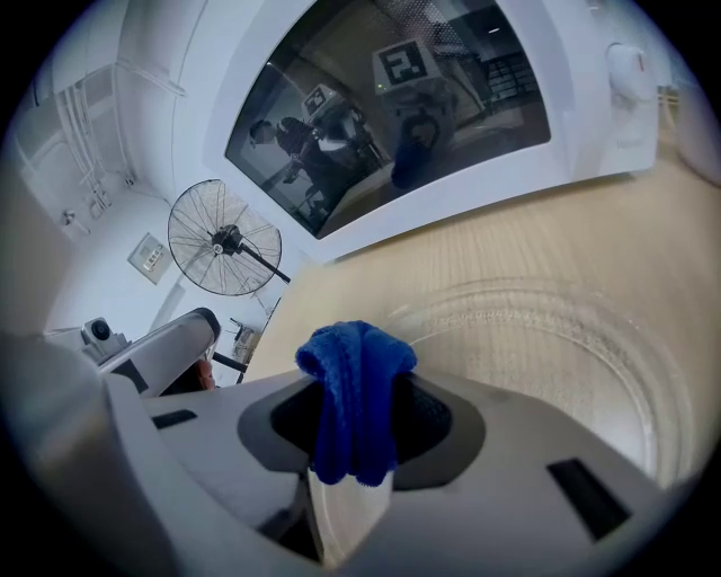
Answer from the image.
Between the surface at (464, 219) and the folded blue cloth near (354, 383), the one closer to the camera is the folded blue cloth near (354, 383).
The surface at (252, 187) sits 7.0in from the camera.
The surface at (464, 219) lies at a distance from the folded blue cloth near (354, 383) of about 7.0in.
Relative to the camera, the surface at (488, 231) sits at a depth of 5.1in.
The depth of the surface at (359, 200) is 6.6in.
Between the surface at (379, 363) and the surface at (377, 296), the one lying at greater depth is the surface at (377, 296).
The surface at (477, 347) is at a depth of 3.5in.
